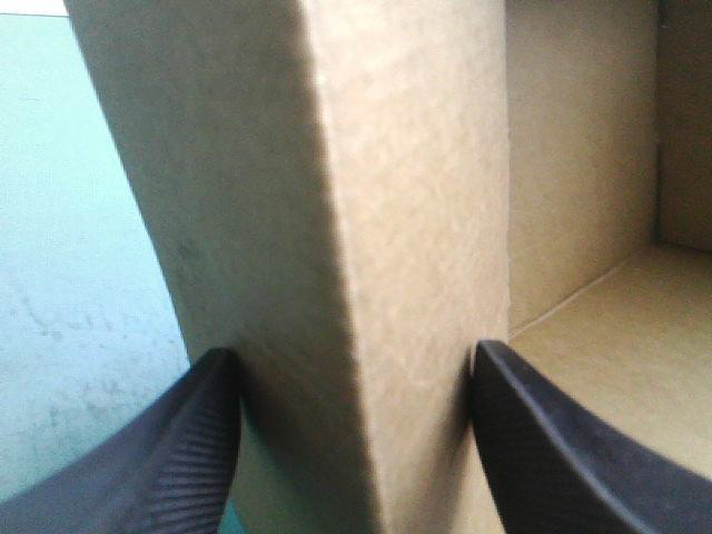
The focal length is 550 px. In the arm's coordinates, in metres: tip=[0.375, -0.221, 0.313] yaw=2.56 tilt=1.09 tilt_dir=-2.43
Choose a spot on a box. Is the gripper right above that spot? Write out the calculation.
Box: at (367, 223)
Going straight down, the gripper lands at: (358, 384)
Gap right in the picture ≈ -0.025 m
Gap up in the picture ≈ 0.000 m
Picture right, in the arm's axes = (cos(yaw), sin(yaw)) = (cos(2.56), sin(2.56)) = (-0.836, 0.549)
Picture up, in the arm's axes = (-sin(yaw), cos(yaw)) = (-0.549, -0.836)
Move = gap right × picture right + gap up × picture up = -0.025 × (-0.836, 0.549) + 0.000 × (-0.549, -0.836) = (0.021, -0.014) m
Target = tip + move = (0.375, -0.221) + (0.021, -0.014) = (0.396, -0.235) m
Distance to move = √(0.021² + (-0.014)²) = 0.025 m
Lined up (within 0.02 m)? 0.025 ≥ 0.02, so no
